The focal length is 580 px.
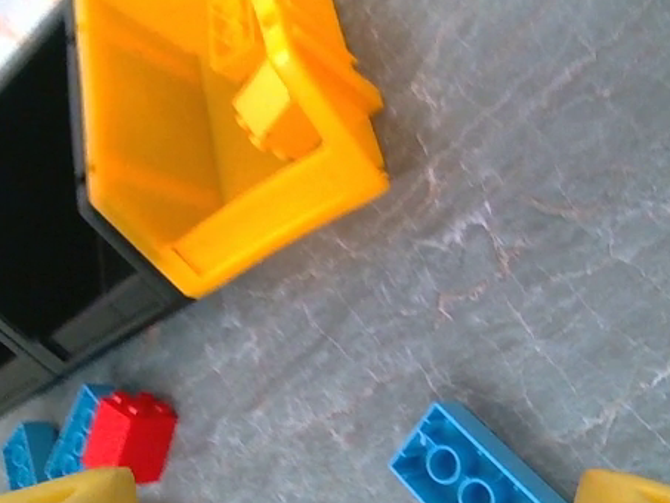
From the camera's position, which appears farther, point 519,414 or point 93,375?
point 93,375

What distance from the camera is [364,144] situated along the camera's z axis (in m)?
0.24

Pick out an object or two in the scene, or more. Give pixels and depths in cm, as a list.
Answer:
- upside-down blue brick [482, 499]: 19.3 cm

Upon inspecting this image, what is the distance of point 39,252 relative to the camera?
362 mm

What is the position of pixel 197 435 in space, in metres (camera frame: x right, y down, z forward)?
(-0.074, 0.100, 0.310)

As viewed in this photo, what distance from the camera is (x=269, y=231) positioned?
0.26 metres

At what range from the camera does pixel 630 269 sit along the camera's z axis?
19.6cm

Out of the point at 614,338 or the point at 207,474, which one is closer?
the point at 614,338

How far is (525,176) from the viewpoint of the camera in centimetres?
22.7

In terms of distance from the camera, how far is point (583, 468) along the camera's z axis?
0.19 metres

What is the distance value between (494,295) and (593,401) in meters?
0.05

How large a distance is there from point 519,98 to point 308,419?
0.17m

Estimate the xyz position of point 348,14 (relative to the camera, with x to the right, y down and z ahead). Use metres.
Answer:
(0.007, -0.123, 0.305)

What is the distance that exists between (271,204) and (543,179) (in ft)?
0.37

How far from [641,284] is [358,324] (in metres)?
0.12

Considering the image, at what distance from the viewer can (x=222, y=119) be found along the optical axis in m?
0.34

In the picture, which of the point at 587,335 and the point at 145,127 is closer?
the point at 587,335

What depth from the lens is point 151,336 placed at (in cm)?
35.2
